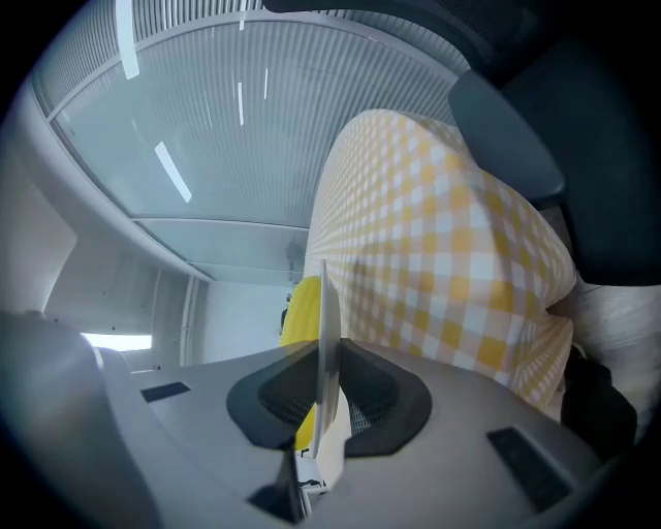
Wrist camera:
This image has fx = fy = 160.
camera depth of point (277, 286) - 295.9 centimeters.
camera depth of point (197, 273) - 219.1 centimeters.
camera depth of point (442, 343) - 5.6 centimeters.
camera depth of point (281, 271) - 211.2 centimeters.
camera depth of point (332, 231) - 30.3 centimeters.
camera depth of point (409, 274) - 8.5 centimeters.
